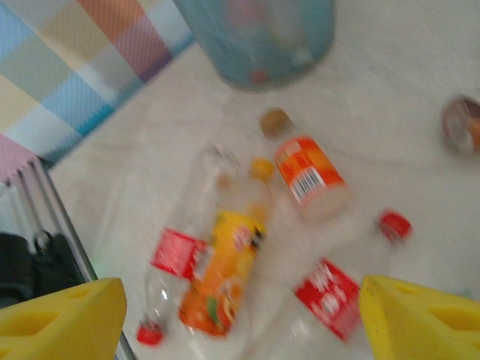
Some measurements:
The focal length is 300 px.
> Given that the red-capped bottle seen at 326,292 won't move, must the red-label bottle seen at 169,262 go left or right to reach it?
right
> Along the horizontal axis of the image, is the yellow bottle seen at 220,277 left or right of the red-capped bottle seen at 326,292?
left
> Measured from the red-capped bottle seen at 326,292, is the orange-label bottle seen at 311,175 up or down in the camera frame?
up
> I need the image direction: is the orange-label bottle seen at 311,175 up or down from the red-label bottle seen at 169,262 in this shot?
up
